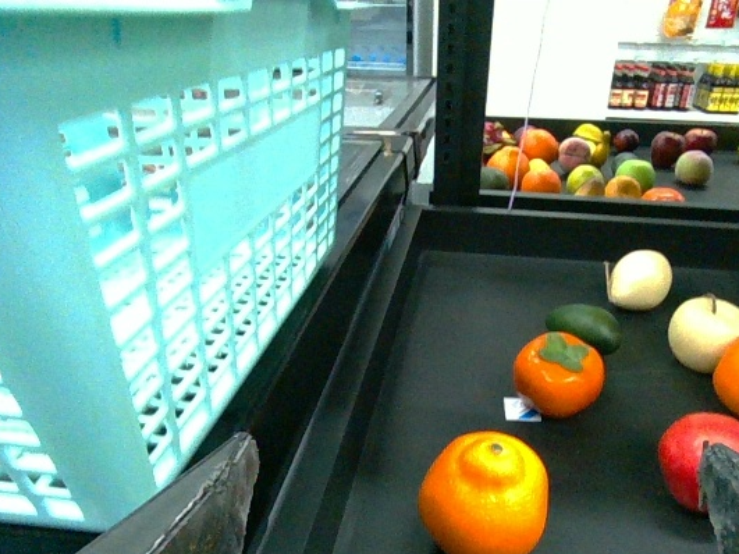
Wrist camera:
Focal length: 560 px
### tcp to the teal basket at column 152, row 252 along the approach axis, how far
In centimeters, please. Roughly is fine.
12 cm or so.

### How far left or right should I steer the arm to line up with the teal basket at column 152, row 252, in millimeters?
Roughly 115 mm to the left for the teal basket at column 152, row 252.

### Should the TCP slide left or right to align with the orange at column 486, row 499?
The orange at column 486, row 499? right.

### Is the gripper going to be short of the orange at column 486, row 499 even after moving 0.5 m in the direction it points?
Nope.

